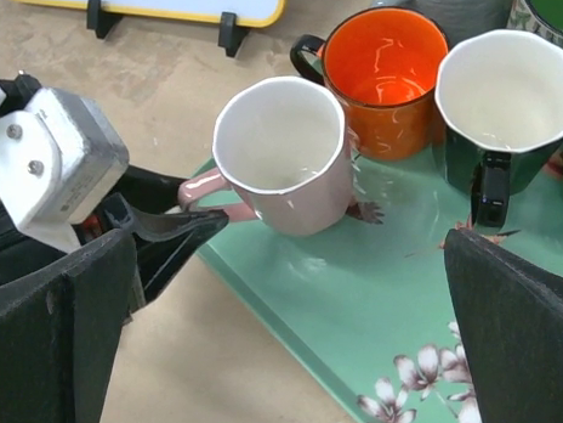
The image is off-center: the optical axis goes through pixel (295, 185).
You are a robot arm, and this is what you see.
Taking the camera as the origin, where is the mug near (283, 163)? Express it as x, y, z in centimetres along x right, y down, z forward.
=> (-0.8, -1.5, 35.7)
